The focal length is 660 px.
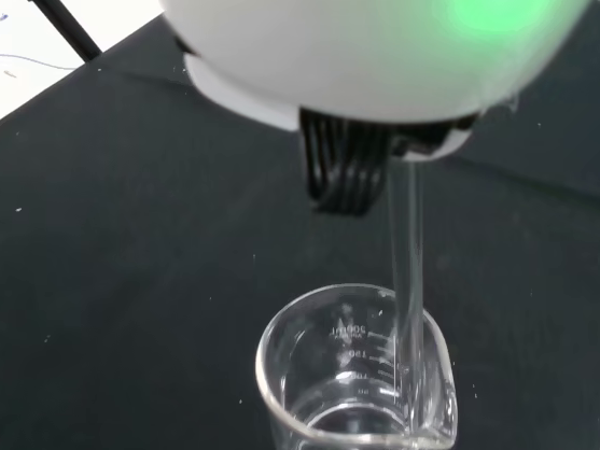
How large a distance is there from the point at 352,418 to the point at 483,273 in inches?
5.09

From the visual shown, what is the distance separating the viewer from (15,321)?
15.38 inches

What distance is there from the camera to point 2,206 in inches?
18.52

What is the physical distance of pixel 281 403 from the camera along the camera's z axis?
0.250 m

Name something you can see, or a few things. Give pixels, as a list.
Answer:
- thin glass rod (408,278)
- clear glass beaker (359,396)

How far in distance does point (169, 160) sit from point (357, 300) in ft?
0.899

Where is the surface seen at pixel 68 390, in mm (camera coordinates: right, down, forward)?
(-124, 88, 352)

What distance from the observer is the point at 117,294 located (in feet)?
1.307

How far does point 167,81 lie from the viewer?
1.876 feet

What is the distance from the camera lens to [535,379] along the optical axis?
1.083 ft

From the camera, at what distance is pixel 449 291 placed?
0.375 meters

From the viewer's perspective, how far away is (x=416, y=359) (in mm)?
253

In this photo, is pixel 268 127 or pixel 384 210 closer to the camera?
pixel 384 210

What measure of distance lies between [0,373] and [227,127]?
0.242 metres

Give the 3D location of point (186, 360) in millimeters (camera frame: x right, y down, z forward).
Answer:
(-62, 74, 359)

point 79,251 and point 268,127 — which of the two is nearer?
point 79,251

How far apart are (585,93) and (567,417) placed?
277 millimetres

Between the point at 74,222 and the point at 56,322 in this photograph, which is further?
the point at 74,222
